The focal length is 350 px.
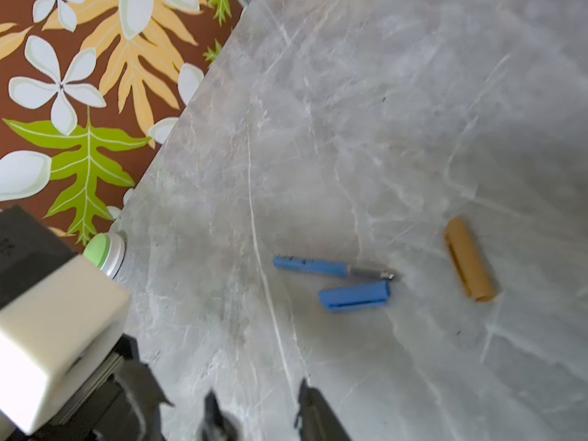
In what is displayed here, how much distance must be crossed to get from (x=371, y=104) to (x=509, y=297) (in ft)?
0.704

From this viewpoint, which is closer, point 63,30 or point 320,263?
point 320,263

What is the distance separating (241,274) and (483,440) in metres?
0.236

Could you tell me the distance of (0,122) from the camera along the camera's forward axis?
0.465 metres

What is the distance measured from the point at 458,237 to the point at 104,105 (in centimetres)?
58.2

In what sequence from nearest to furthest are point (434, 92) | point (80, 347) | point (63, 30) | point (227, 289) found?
point (80, 347), point (434, 92), point (227, 289), point (63, 30)

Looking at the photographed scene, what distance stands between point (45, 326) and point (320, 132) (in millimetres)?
371

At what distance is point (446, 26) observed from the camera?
38.2 centimetres

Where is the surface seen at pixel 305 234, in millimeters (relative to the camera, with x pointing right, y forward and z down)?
(9, 365, 13)

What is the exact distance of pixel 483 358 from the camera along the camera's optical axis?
0.838ft

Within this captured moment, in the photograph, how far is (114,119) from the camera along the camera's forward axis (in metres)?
0.594

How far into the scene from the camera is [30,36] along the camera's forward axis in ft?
1.519

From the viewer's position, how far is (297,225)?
0.375 m

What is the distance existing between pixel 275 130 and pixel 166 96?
1.075 ft

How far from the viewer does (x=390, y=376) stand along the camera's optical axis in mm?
276

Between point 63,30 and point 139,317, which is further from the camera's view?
point 63,30

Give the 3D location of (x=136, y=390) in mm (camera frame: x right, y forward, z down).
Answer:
(-44, 91, 44)

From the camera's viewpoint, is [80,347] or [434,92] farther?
[434,92]

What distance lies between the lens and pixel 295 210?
38.5 centimetres

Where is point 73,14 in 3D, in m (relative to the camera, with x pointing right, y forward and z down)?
(-0.356, 0.498, -0.314)

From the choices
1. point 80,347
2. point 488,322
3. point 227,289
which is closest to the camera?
point 80,347

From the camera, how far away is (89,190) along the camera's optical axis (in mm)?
598

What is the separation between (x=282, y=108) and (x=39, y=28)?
40.2cm
